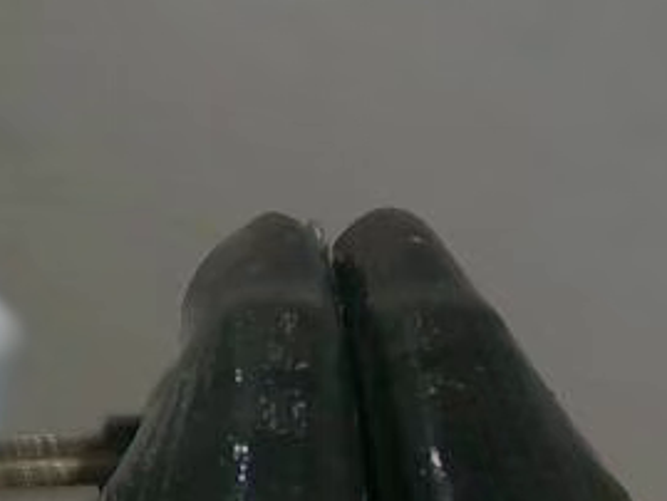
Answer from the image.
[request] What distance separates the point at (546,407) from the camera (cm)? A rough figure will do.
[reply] 7 cm.
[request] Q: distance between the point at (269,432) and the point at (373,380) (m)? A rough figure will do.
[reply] 0.01 m.
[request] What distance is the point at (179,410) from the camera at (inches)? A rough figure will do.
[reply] 3 in.
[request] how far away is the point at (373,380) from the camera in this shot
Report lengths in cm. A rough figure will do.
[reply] 7 cm.
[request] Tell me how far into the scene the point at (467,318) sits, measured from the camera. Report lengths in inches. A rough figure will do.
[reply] 3 in.
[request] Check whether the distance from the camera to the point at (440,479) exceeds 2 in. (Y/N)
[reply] Y.
